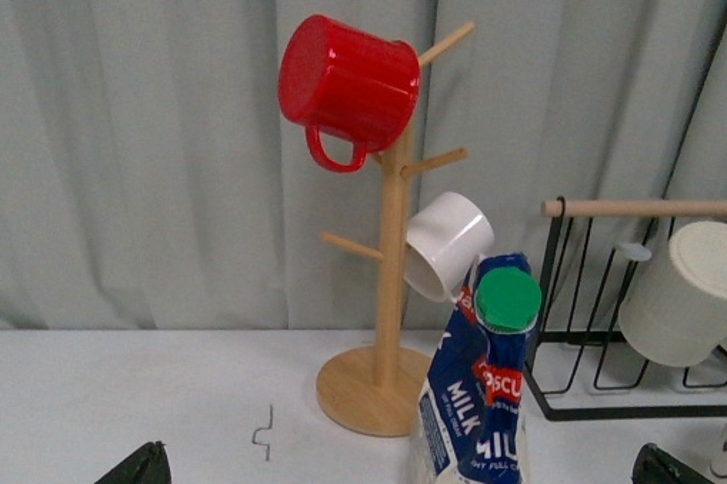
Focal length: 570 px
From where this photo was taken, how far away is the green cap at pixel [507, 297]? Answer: 10 in
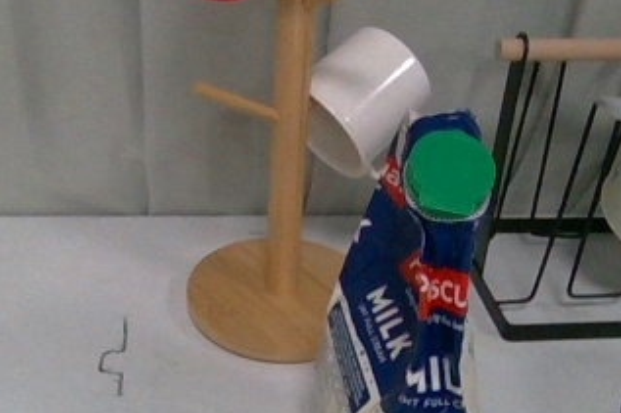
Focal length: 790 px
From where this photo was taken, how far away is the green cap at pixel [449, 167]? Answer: 10 in
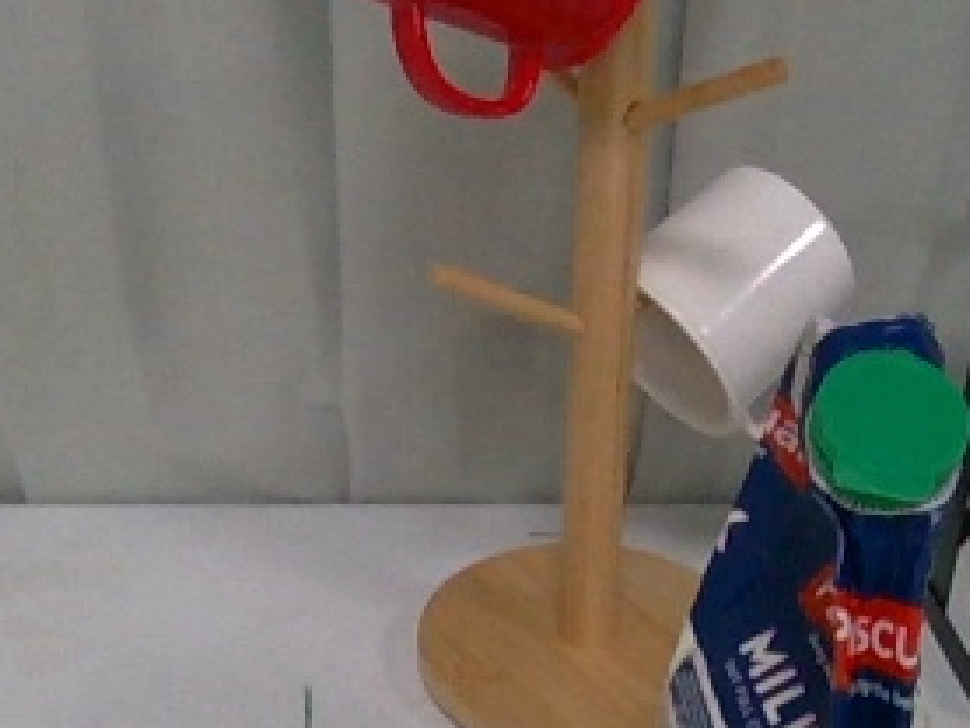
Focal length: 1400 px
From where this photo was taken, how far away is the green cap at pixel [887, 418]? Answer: 10 in
